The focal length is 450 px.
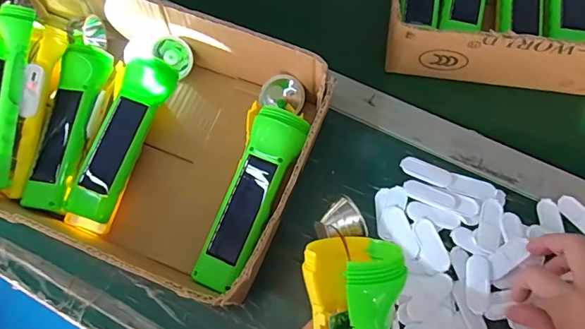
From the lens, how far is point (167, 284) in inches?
13.30

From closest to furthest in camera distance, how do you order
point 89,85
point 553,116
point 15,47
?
point 15,47 → point 89,85 → point 553,116

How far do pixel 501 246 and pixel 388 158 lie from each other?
0.129m

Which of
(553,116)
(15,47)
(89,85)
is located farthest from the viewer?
(553,116)

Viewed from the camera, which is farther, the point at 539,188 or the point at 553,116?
the point at 553,116

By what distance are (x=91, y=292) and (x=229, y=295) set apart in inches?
6.72

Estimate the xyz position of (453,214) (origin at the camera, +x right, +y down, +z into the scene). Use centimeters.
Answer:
(15.1, 4.7, 41.7)

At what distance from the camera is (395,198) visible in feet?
1.406

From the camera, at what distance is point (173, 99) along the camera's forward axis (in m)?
0.473

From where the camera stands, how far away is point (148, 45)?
457 millimetres

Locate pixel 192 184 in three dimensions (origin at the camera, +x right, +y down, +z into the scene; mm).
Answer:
(-98, 20, 437)

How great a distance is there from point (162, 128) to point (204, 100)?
5.3 cm

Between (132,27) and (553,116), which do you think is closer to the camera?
(132,27)

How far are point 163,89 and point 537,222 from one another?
1.235 feet

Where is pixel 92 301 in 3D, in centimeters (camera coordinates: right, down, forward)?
(-18.7, 12.8, 41.8)

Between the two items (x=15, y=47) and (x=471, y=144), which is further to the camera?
(x=471, y=144)

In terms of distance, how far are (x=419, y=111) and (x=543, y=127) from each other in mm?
161

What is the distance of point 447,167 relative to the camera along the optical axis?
43.9 centimetres

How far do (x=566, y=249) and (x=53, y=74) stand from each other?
0.484 metres

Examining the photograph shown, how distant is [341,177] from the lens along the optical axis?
443 mm

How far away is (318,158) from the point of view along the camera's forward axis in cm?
44.8

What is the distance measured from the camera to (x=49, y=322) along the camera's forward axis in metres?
1.195

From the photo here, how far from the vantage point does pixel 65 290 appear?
16.54 inches
